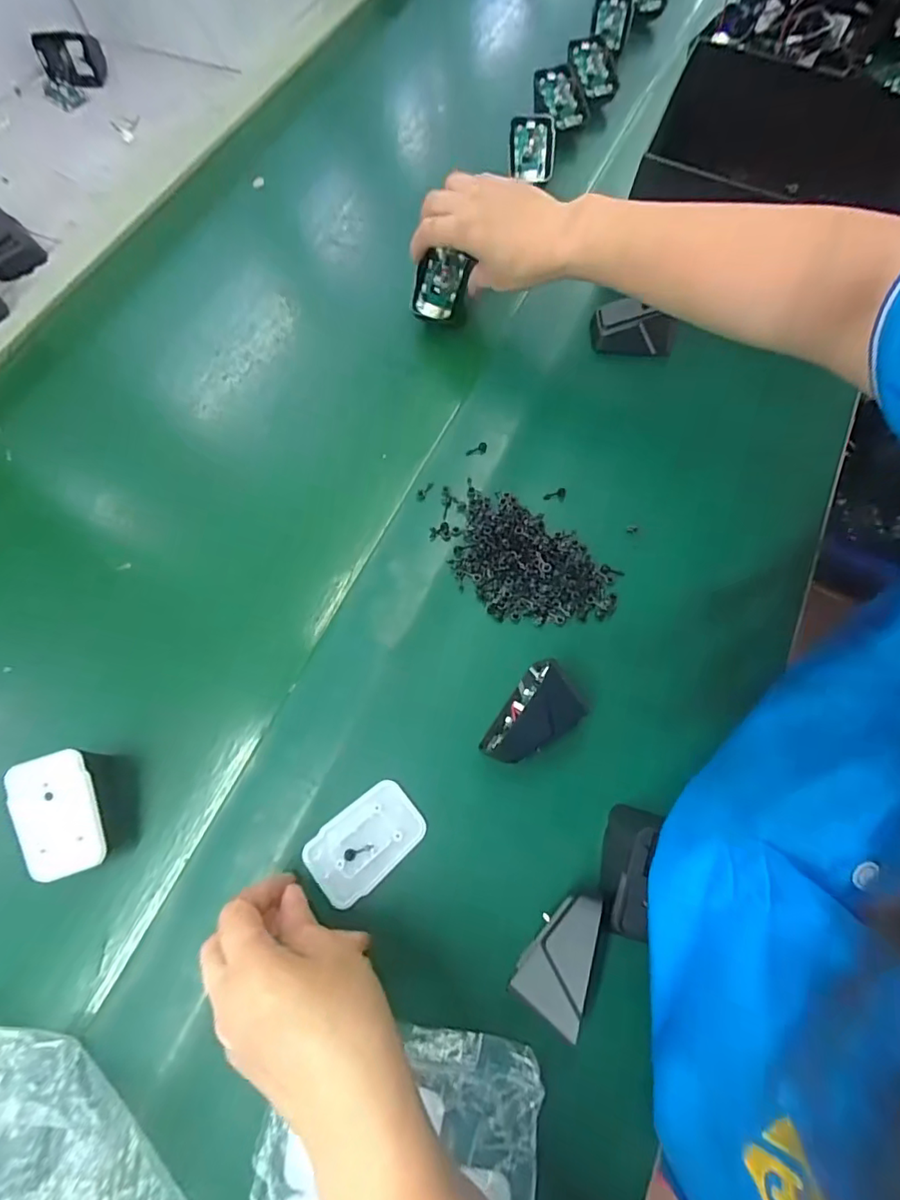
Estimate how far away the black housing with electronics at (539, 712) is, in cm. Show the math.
Edge pixels: (557, 664), (494, 759)
Real size ≈ 7.2 cm
Apparent size = √((557 − 494)² + (759 − 664)²) = 114 px
Focal length ≈ 510 px
Depth = focal length × real size / apparent size = 510 × 7.2 / 114 = 32.2 cm
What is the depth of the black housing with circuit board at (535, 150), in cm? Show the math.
Edge pixels: (535, 114), (532, 185)
Real size ≈ 7.2 cm
Apparent size = √((535 − 532)² + (185 − 114)²) = 71 px
Depth = focal length × real size / apparent size = 510 × 7.2 / 71 = 51.7 cm
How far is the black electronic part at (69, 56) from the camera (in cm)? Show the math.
Edge pixels: (38, 58), (105, 58)
Real size ≈ 7.9 cm
Apparent size = 105 − 38 = 67 px
Depth = focal length × real size / apparent size = 510 × 7.9 / 67 = 60.1 cm
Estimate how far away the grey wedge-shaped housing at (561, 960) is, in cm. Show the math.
Edge pixels: (596, 897), (564, 1040)
Real size ≈ 7.9 cm
Apparent size = √((596 − 564)² + (1040 − 897)²) = 147 px
Depth = focal length × real size / apparent size = 510 × 7.9 / 147 = 27.4 cm
